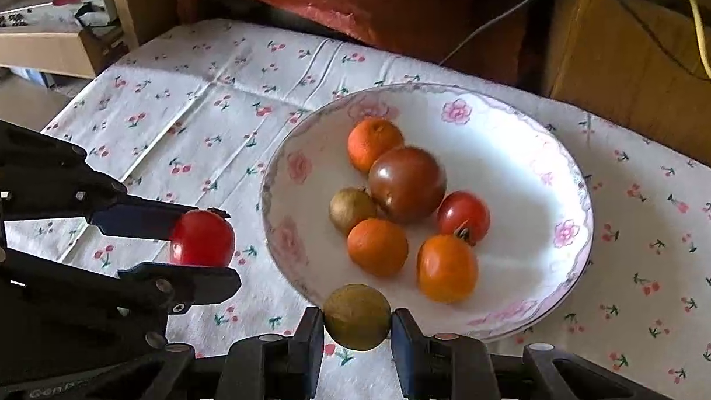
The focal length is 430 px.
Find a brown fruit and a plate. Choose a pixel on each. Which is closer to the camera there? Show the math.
Brown fruit: pixel (357, 316), depth ≈ 14.2 cm
Plate: pixel (581, 211), depth ≈ 21.5 cm
Depths: 14.2 < 21.5
Answer: brown fruit
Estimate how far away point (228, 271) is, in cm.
17.7
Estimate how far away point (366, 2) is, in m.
0.343
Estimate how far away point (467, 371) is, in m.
0.086
